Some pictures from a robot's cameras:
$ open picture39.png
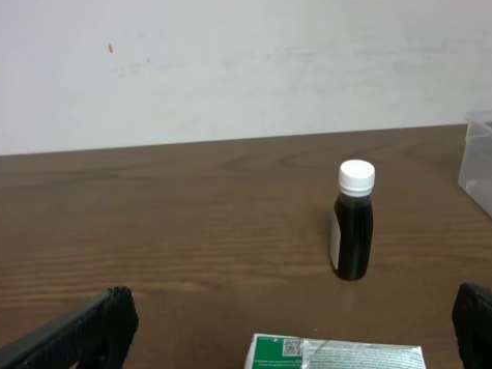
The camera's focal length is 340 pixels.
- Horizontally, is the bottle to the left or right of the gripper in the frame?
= right
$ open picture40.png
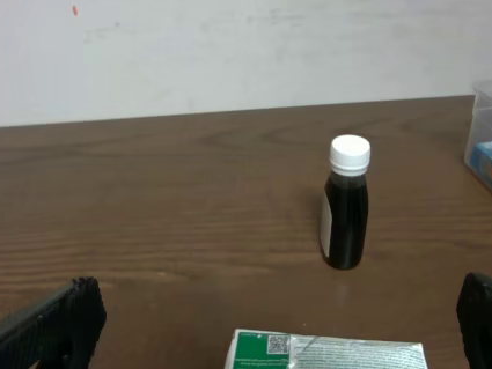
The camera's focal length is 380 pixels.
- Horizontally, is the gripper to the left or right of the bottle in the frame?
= left
